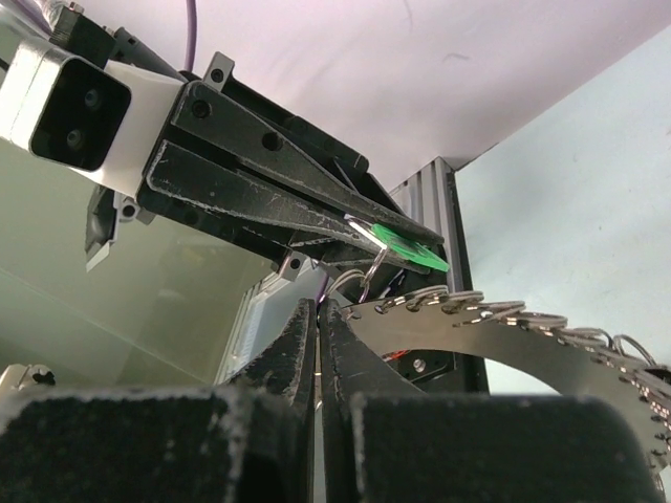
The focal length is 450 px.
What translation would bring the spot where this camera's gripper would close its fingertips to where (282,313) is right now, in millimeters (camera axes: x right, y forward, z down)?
(-99, 729, 104)

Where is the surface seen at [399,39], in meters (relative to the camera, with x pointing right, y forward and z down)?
(0.092, 0.652, -0.306)

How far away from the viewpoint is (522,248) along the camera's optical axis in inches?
19.95

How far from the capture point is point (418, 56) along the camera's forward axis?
665mm

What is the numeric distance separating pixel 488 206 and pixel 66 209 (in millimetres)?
1138

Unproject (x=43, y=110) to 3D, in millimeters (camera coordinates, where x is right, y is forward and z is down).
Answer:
(-108, 162, -52)

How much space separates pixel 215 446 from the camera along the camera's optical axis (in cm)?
3.1

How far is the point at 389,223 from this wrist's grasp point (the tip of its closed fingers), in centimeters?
4.6

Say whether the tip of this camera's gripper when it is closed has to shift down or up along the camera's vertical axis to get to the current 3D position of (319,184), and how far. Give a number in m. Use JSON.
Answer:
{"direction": "up", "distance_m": 0.045}

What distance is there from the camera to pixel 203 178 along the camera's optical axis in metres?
0.190

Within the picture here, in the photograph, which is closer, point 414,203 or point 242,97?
point 242,97

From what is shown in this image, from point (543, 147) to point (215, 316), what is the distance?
3.934 ft

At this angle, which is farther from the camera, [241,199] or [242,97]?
[242,97]

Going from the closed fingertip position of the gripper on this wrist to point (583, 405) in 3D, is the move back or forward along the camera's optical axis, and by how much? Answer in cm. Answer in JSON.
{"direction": "back", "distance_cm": 11.5}

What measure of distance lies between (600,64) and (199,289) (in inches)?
47.27

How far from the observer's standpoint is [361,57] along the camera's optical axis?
67.5cm

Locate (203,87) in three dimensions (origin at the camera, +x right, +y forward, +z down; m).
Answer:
(-0.055, 0.186, -0.069)

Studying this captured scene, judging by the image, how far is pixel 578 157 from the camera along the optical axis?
524mm

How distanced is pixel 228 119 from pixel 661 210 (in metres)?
0.402

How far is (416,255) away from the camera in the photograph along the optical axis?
172 mm

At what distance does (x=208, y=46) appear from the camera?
69.6 centimetres

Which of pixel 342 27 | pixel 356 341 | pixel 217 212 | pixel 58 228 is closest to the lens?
pixel 356 341

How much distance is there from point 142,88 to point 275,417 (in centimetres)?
19.7

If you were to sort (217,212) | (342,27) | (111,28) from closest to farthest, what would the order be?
(217,212), (342,27), (111,28)

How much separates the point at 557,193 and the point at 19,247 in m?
1.458

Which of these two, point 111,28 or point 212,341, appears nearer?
point 111,28

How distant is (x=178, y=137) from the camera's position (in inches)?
7.62
